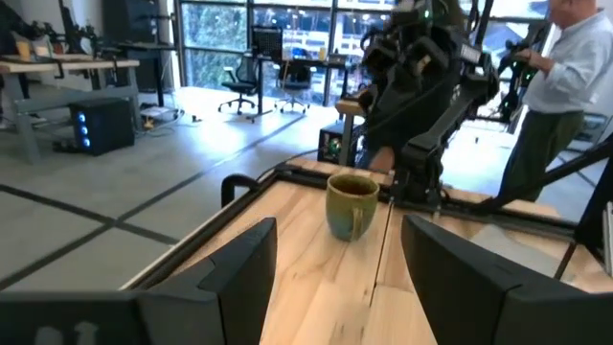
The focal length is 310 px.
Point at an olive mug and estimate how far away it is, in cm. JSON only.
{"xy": [350, 203], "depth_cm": 55.4}
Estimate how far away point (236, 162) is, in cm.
298.5
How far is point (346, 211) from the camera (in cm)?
56.4
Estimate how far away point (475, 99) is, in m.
0.728
